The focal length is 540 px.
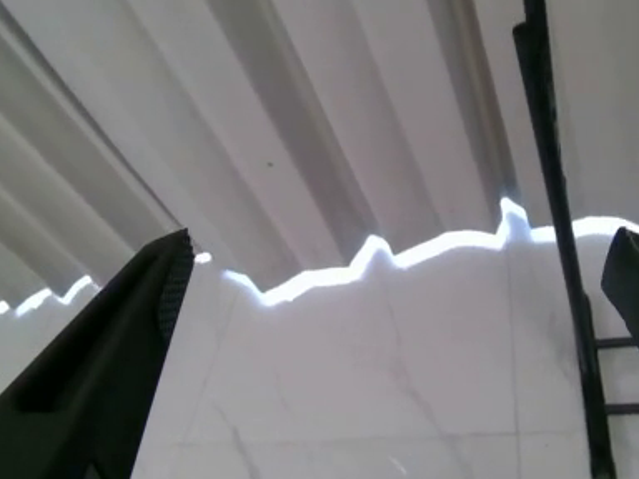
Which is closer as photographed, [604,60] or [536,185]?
[604,60]

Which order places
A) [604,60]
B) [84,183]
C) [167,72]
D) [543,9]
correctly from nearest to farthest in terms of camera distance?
1. [543,9]
2. [604,60]
3. [167,72]
4. [84,183]

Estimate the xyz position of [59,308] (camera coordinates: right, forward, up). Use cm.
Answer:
(-83.0, 176.6, -22.3)

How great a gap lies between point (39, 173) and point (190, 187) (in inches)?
17.88

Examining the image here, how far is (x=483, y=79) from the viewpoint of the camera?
3.398 feet

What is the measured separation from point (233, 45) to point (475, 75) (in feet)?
1.507

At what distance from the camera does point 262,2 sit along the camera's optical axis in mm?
984

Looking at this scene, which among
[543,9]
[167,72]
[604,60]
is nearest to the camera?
[543,9]

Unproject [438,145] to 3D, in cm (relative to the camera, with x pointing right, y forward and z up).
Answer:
(24.8, 112.3, 19.5)

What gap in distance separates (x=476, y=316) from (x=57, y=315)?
1324 mm

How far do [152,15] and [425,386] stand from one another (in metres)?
0.881

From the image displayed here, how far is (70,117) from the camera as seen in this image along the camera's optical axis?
4.264 ft

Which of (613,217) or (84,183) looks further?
(84,183)

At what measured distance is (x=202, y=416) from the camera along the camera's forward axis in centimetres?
127.9

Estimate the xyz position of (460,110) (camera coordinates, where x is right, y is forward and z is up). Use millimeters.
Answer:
(277, 1059, 253)

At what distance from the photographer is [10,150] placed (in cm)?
141.1

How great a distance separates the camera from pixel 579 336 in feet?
2.850

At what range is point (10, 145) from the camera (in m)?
1.397

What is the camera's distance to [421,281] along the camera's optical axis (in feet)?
4.145

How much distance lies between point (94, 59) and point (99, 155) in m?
0.336

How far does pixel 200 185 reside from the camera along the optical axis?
1.287m

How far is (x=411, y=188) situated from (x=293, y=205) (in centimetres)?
27.7

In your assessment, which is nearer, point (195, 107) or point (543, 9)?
point (543, 9)
